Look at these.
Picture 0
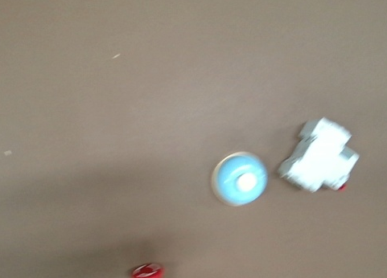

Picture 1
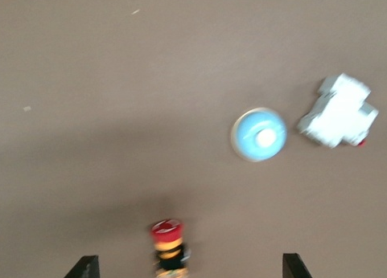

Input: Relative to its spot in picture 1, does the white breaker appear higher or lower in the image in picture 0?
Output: lower
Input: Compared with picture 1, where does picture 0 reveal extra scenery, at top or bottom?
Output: top
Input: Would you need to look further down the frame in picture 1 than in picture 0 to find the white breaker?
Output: no
